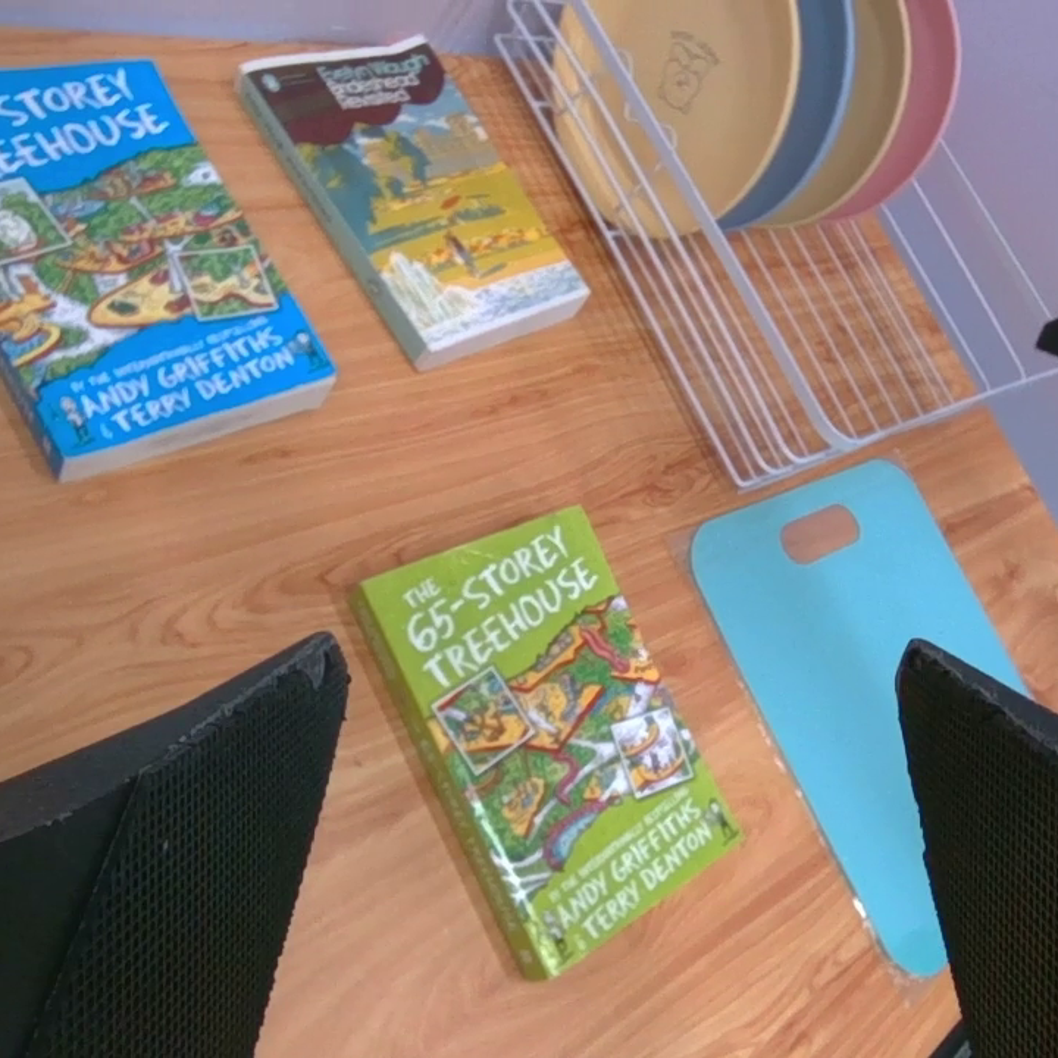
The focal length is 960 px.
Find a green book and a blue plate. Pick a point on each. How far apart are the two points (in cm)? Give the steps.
Green book: at (585, 805), depth ≈ 45.5 cm
Blue plate: at (820, 56), depth ≈ 58.3 cm
Difference in the image plane ≈ 44.6 cm
Depth difference = 58.3 - 45.5 = 12.8 cm
Total distance = sqrt(difference in the image plane^2 + depth difference^2) = sqrt(44.6^2 + 12.8^2) = 46.4 cm
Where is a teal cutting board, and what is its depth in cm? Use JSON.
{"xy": [820, 622], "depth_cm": 62.6}
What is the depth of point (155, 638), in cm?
40.5
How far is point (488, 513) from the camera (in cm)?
52.2
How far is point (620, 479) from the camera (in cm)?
58.2
